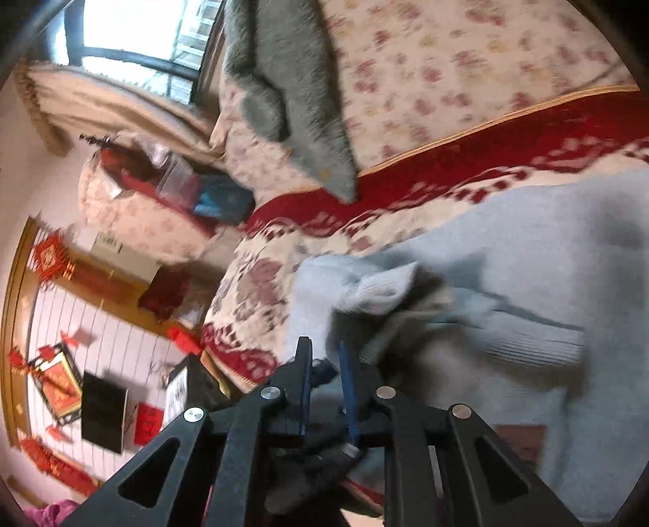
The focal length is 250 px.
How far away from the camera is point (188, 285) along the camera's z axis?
1394 mm

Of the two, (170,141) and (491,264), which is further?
(170,141)

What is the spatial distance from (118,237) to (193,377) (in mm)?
1854

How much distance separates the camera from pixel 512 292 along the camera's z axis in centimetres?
13.1

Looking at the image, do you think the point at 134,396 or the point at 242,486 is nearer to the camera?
the point at 242,486

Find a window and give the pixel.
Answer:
(134,28)

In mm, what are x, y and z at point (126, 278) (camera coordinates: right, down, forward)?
(-1470, -4, 1470)

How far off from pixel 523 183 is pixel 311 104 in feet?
1.237

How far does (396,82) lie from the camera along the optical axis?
293 mm

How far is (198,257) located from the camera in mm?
1525

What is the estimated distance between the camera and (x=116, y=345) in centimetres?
141.6

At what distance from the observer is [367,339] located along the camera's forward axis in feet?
0.552

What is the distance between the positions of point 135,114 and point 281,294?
98.2 cm

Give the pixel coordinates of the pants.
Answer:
(547,251)

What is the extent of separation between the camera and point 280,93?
40.4cm

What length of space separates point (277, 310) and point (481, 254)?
18.53 inches

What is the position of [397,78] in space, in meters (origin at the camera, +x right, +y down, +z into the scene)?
(0.122, -0.317, 0.287)

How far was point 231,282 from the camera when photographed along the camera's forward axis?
0.724 m

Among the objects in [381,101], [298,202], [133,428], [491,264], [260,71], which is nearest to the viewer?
[491,264]
